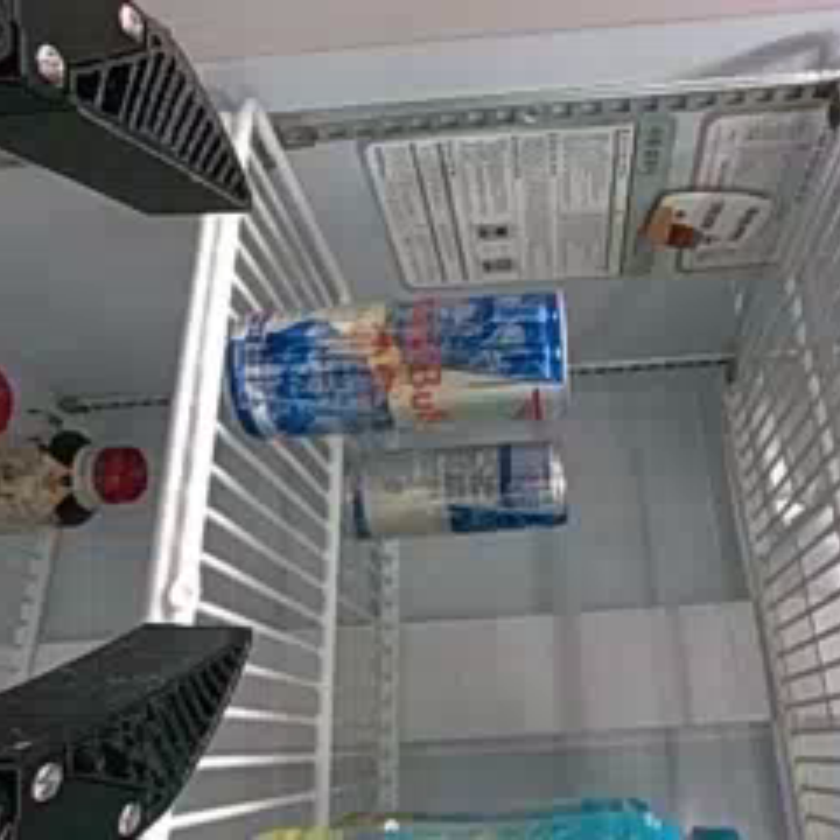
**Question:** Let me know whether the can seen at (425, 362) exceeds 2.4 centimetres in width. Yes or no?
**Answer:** Yes

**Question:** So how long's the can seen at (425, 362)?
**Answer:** My estimate is 12.9 centimetres.

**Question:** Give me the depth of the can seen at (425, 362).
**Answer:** Estimated at 28.8 centimetres.

